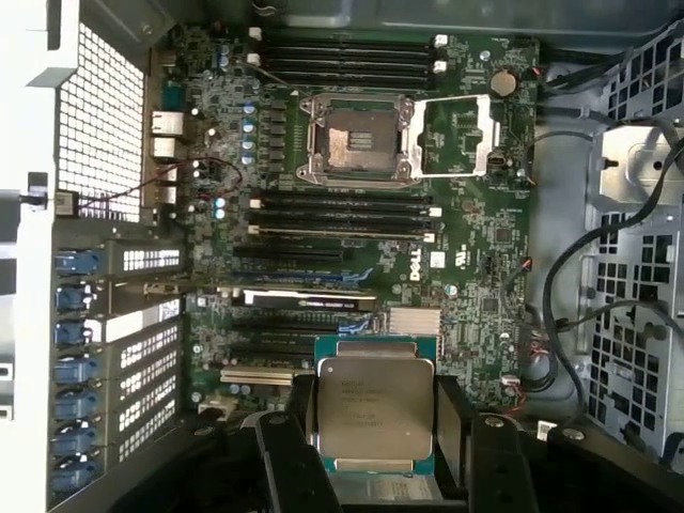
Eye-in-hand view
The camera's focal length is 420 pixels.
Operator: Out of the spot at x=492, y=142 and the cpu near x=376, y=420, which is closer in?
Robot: the cpu near x=376, y=420
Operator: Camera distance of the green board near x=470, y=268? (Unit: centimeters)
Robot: ~35.1 centimeters
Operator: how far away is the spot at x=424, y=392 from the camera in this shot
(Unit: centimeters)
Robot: ~15.5 centimeters
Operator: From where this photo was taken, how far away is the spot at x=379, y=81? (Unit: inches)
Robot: ~13.6 inches
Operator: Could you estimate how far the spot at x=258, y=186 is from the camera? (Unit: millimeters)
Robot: ~350 millimeters
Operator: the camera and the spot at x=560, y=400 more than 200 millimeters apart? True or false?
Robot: true
